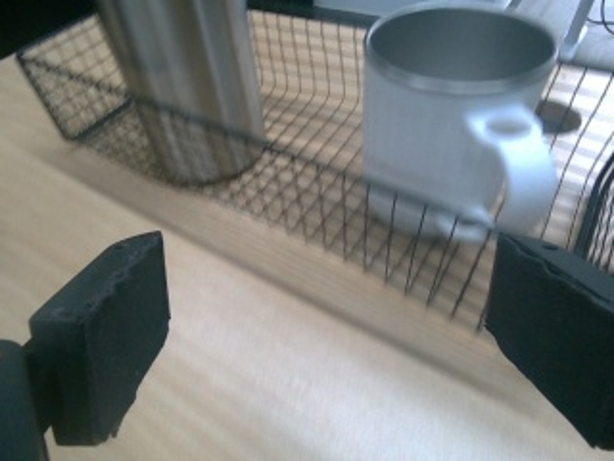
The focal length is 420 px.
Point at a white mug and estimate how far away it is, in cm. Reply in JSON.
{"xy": [459, 60], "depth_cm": 23.3}
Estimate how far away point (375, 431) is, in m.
0.18
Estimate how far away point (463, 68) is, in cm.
23.4
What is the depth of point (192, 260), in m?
0.26
